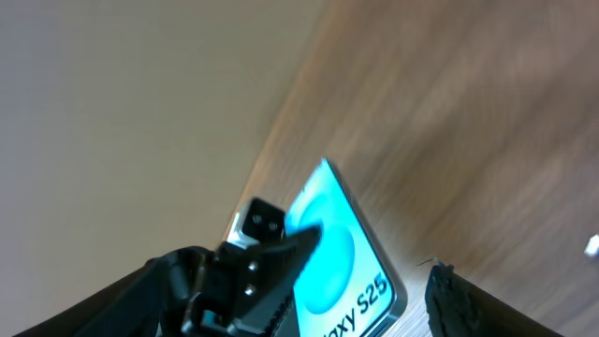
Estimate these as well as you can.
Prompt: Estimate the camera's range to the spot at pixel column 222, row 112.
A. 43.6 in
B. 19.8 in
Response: B. 19.8 in

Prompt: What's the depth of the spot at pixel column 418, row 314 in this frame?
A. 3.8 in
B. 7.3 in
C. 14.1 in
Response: C. 14.1 in

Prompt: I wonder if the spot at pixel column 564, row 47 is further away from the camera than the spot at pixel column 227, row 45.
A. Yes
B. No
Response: B. No

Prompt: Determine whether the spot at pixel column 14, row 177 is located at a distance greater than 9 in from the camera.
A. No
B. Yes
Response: B. Yes

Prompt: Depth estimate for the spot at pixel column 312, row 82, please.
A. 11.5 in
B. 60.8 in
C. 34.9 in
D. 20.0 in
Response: D. 20.0 in

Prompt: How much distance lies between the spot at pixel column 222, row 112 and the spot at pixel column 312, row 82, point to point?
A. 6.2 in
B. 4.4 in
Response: A. 6.2 in

